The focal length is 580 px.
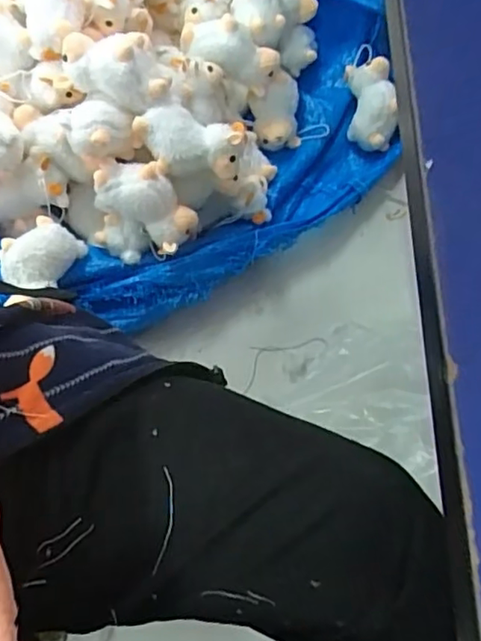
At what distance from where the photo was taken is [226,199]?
28.67 inches

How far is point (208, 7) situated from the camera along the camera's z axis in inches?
30.23

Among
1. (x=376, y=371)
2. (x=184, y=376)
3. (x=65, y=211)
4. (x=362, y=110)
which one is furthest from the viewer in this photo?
(x=362, y=110)

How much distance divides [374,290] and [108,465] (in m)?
0.528

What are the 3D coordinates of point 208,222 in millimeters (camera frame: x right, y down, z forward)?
(-42, -129, 752)

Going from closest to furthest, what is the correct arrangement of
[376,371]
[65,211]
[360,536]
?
[360,536]
[376,371]
[65,211]

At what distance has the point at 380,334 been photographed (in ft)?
2.410

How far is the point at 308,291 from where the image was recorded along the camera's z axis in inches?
30.85

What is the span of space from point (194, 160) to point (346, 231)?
0.887 feet

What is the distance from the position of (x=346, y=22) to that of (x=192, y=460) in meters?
0.751

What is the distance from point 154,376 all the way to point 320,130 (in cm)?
58.6

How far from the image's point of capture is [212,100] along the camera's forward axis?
0.725 meters

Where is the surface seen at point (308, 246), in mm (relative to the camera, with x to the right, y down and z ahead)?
(95, -105, 820)

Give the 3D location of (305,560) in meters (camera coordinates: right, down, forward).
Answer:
(0.035, 0.129, 0.320)

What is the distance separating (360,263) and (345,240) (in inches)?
1.66

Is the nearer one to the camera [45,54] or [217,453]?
[217,453]

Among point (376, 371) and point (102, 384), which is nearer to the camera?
point (102, 384)

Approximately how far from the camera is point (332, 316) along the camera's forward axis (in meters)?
0.758

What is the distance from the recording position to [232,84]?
814mm

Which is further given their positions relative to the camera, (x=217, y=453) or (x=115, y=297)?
(x=115, y=297)

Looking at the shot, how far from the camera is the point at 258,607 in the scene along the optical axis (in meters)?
0.336

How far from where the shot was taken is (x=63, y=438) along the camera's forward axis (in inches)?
12.11

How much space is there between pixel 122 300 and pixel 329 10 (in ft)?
1.751
